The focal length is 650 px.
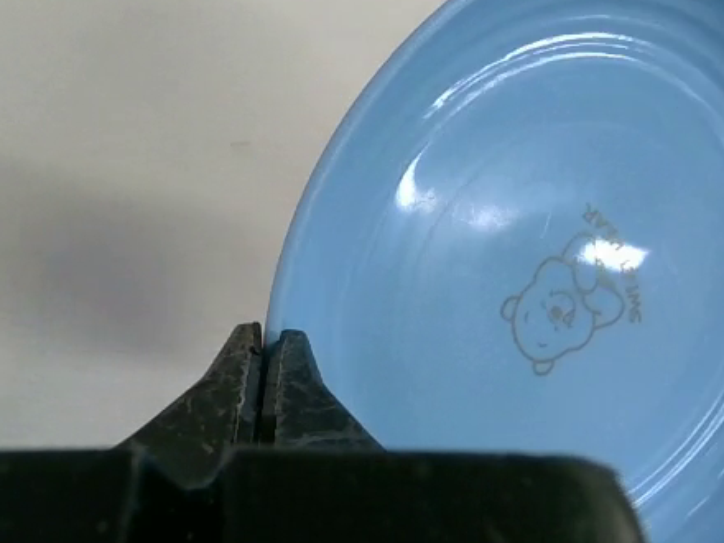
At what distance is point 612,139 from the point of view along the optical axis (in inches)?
7.20

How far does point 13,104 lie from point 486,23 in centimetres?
26.8

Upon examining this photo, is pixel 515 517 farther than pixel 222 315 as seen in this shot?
No

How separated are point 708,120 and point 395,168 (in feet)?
0.33

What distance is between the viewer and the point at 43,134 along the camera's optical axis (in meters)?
0.32

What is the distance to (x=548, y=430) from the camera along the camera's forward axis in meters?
0.20

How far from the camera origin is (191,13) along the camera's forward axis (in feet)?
1.26

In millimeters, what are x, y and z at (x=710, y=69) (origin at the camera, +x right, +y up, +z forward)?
(94, 55, 183)

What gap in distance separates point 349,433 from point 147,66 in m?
0.33

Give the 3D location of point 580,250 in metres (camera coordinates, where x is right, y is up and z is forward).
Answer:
(0.062, 0.006, 0.192)

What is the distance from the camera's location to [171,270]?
354mm

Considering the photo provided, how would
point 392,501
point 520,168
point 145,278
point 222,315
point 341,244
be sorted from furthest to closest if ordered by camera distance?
point 222,315 → point 145,278 → point 520,168 → point 341,244 → point 392,501

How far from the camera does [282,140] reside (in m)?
0.41

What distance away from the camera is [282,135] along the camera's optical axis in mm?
415

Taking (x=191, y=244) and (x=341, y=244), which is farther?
(x=191, y=244)

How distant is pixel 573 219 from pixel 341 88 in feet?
0.97

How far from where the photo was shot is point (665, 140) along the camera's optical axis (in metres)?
0.19

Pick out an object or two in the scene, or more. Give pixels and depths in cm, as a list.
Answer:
- light blue plate [573,232]: 18.8 cm
